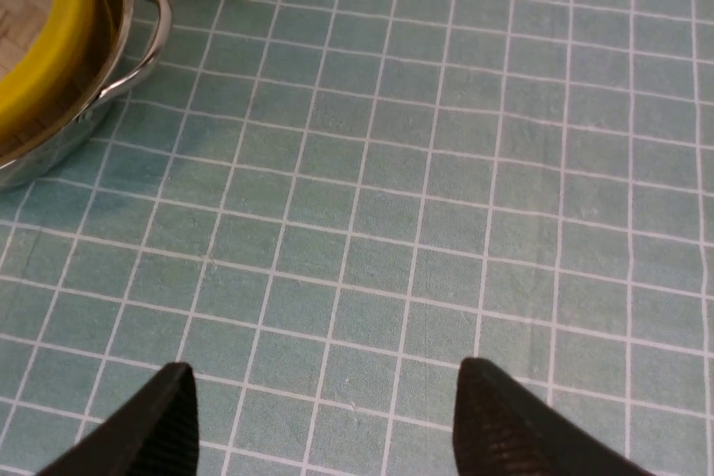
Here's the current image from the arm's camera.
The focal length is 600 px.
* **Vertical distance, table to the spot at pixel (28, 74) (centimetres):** 8
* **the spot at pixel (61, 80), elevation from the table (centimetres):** 7
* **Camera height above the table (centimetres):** 40
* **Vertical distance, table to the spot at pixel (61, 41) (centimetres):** 8
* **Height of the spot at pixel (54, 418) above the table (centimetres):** 0
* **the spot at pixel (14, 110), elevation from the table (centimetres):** 8
